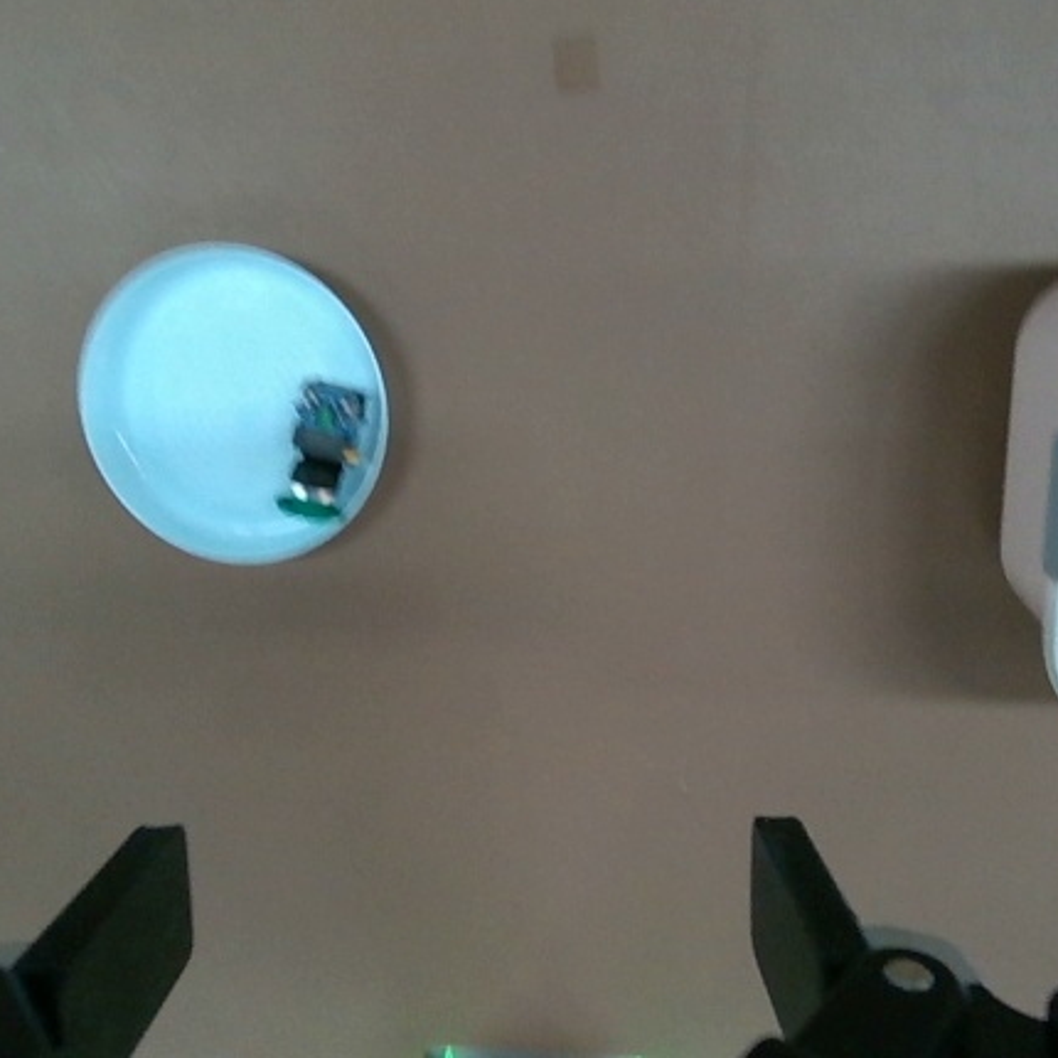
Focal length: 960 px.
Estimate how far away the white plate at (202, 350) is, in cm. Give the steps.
Real size ≈ 18.7 cm
Opposite edges: (232, 244), (232, 562)
Size in pixels = 562 - 244 = 318 px
Depth = focal length × real size / size in pixels = 960 × 18.7 / 318 = 56.5 cm
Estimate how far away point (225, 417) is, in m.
0.570
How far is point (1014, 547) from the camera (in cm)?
48.9
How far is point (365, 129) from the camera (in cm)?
52.7
